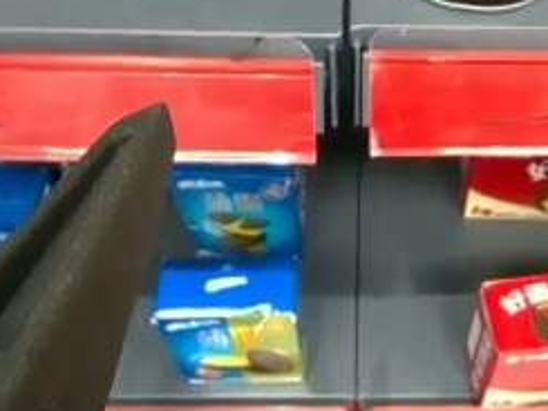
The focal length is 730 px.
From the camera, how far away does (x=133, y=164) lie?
110 millimetres

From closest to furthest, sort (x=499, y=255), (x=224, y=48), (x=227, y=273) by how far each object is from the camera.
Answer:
(x=224, y=48) < (x=227, y=273) < (x=499, y=255)

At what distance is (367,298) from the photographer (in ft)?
2.162

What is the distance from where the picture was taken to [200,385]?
62.9 cm

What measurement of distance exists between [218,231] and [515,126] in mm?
383

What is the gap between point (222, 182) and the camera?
0.579m

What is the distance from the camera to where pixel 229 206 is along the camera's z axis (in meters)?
0.600

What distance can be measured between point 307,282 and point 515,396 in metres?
0.208

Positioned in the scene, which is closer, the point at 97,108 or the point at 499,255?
the point at 97,108

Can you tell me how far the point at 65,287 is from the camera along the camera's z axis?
0.296 feet

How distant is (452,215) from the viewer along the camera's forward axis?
69.3 centimetres

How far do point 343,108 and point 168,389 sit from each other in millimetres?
401

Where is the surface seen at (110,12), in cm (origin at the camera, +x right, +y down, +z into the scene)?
(-5.9, -7.2, 28.2)

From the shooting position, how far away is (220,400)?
62.5 centimetres

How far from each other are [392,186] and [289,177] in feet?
0.609

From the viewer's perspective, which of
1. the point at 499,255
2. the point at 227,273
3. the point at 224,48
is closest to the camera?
the point at 224,48

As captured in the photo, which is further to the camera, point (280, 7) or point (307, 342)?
point (307, 342)

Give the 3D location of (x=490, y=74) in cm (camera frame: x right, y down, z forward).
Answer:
(8.1, -4.9, 26.4)

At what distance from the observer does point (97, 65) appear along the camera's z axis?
10.97 inches

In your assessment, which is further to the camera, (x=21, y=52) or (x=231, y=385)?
(x=231, y=385)

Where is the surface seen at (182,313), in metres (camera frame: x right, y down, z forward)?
(-0.060, 0.074, 0.535)

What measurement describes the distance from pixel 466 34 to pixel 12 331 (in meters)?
0.220

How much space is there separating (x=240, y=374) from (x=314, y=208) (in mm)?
180
